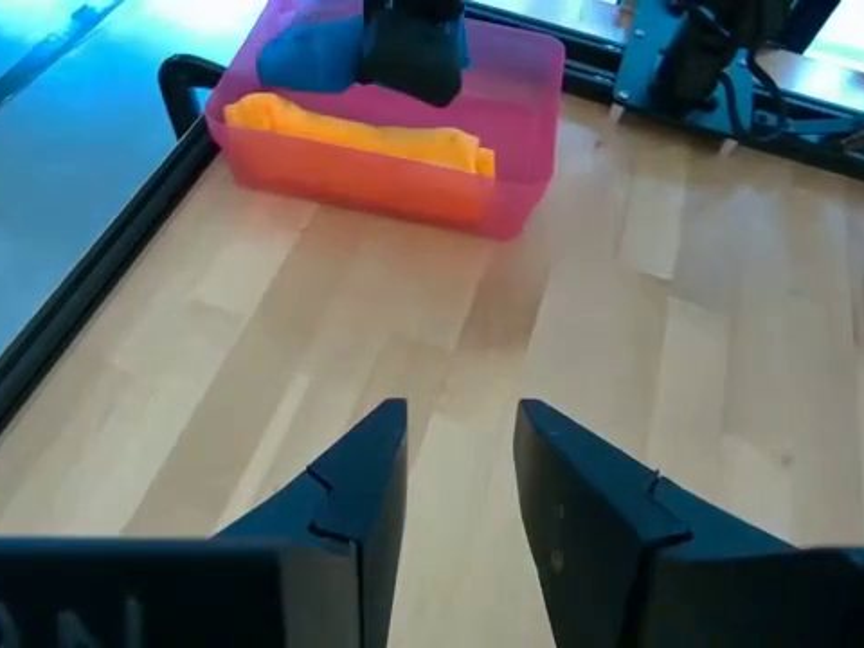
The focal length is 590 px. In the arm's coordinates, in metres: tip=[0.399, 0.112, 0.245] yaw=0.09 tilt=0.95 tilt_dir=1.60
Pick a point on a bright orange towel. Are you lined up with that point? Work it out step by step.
Bright orange towel: pixel (445, 146)
Where the gripper would land if lowered straight down: (395, 621)
Gap right in the picture ≈ 0.030 m
Gap up in the picture ≈ 0.315 m
Picture right, in the arm's axes = (cos(yaw), sin(yaw)) = (cos(0.09), sin(0.09)) = (0.996, 0.090)
Picture up, in the arm's axes = (-sin(yaw), cos(yaw)) = (-0.090, 0.996)
Move = gap right * picture right + gap up * picture up = 0.030 * (0.996, 0.090) + 0.315 * (-0.090, 0.996) = (0.002, 0.316) m
Target = tip + move = (0.399, 0.112) + (0.002, 0.316) = (0.401, 0.428) m
Distance to move = sqrt(0.002^2 + 0.316^2) = 0.316 m
Lined up (within 0.02 m)? 0.316 >= 0.02, so no
